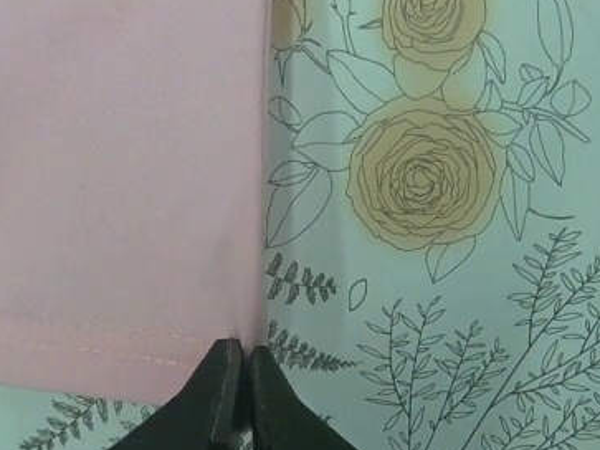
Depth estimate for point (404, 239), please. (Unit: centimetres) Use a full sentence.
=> Point (404, 239) has a depth from the camera of 17.7cm.
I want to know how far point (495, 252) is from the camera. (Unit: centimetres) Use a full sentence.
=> From the lens, point (495, 252) is about 17.8cm away.
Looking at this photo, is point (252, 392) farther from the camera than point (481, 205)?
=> no
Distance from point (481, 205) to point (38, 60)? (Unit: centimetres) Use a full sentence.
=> The distance from point (38, 60) to point (481, 205) is 12.2cm.
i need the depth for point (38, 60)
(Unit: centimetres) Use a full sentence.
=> Point (38, 60) has a depth from the camera of 16.6cm.
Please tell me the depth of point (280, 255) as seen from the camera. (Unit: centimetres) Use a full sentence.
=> Point (280, 255) appears at a camera distance of 17.8cm.
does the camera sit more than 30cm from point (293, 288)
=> no
